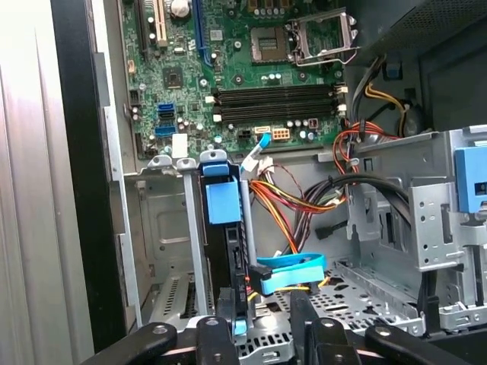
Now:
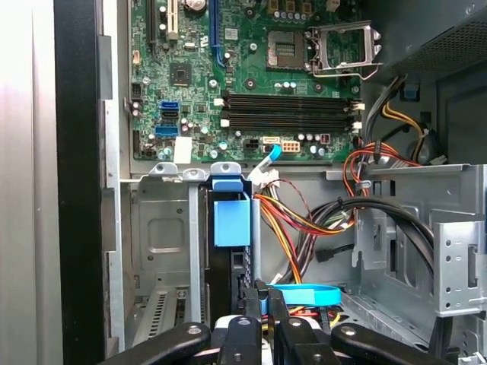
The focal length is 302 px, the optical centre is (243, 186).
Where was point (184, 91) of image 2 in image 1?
[178, 93]
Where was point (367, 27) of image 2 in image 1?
[343, 14]
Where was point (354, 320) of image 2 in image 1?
[353, 288]
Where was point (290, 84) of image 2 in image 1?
[275, 76]
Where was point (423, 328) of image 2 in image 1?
[415, 288]
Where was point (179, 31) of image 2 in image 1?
[167, 38]
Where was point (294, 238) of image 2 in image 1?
[291, 217]
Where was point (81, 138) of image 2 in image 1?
[87, 140]
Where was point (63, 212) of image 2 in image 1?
[79, 204]
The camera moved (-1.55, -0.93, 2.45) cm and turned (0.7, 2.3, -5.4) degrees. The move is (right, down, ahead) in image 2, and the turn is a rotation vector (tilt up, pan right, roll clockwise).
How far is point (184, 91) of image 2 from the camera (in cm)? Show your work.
Same point in image 1: (178, 93)
Lens distortion: small
Corrected for the turn = (178, 93) rotated by (-0.7, -2.3, 5.4) degrees = (174, 90)
Parallax in x = 174 - 184 = -10 px
Pixels from centre = 174 - 243 = -69 px
Depth = (focal length × move right - pixels from centre × move ahead) / parallax = (302 × (-1.55) - (-69) × 2.45) / (-10) = (-468.1 - (-169.05)) / (-10) = -299.05 / (-10) = 29.9 cm
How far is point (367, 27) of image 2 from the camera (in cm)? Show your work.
Same point in image 1: (343, 14)
Lens distortion: small
Corrected for the turn = (343, 14) rotated by (-0.7, -2.3, 5.4) degrees = (344, 30)
Parallax in x = 344 - 367 = -23 px
Pixels from centre = 344 - 243 = 101 px
Depth = (focal length × move right - pixels from centre × move ahead) / parallax = (302 × (-1.55) - 101 × 2.45) / (-23) = (-468.1 - 247.45) / (-23) = -715.55 / (-23) = 31.1 cm
